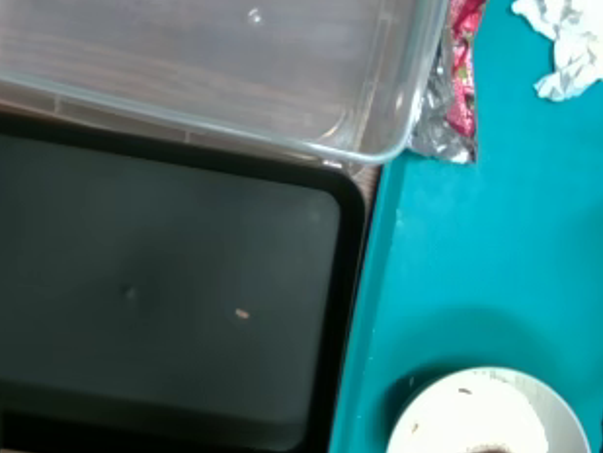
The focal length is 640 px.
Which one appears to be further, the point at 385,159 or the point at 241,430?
the point at 241,430

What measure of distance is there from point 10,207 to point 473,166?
0.297 meters

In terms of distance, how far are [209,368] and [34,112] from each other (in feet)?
0.638

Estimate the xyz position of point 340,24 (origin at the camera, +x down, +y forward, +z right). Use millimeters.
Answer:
(-134, 411, 26)

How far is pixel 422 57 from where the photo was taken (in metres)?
0.314

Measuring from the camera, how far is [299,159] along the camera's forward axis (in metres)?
0.395

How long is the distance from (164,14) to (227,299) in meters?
0.188

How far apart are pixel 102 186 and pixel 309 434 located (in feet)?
0.661

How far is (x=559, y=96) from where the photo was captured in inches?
16.33

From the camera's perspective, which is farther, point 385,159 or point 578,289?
point 578,289

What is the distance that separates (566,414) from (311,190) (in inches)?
8.05

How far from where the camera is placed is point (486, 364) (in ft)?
1.359

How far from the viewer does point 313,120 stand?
16.12 inches

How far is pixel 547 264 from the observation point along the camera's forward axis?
0.418 m

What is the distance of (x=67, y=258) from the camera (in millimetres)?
398

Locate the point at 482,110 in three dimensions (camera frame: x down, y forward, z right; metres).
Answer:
(-0.077, 0.416, 0.120)

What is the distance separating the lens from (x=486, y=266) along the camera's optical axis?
1.363 ft

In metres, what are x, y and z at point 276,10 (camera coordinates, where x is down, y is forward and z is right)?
(-0.142, 0.409, -0.017)

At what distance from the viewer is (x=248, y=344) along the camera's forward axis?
1.323 ft

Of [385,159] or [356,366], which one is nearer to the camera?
[385,159]

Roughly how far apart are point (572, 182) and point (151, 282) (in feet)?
0.927
